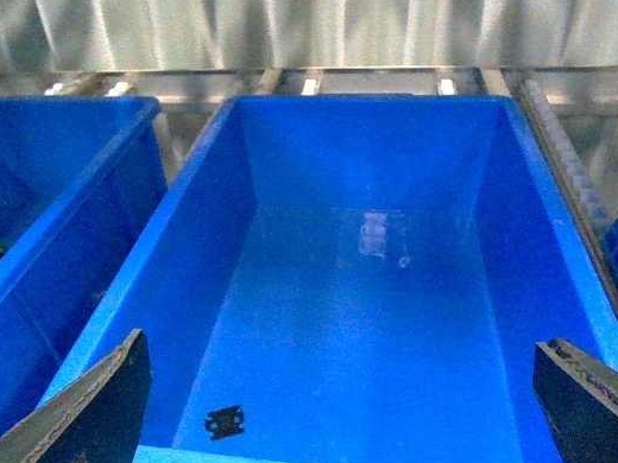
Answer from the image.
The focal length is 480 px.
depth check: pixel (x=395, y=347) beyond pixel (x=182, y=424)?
yes
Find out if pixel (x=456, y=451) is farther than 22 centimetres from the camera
yes
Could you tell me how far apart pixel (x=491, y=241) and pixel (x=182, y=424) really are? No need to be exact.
41 centimetres
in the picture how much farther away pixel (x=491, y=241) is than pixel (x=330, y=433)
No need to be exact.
15 centimetres
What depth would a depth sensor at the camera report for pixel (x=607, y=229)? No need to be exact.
58 centimetres
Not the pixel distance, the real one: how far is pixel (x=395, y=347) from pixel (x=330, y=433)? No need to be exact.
13 centimetres
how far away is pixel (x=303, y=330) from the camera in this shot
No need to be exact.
54 centimetres
